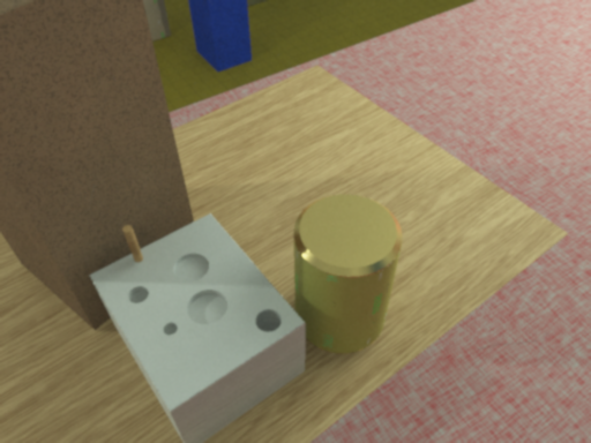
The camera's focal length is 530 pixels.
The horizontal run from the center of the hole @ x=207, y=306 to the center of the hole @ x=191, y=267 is 37 mm.
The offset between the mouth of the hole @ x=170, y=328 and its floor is 5 mm.
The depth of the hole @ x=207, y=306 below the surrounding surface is 6 mm.
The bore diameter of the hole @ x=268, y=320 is 18 mm.
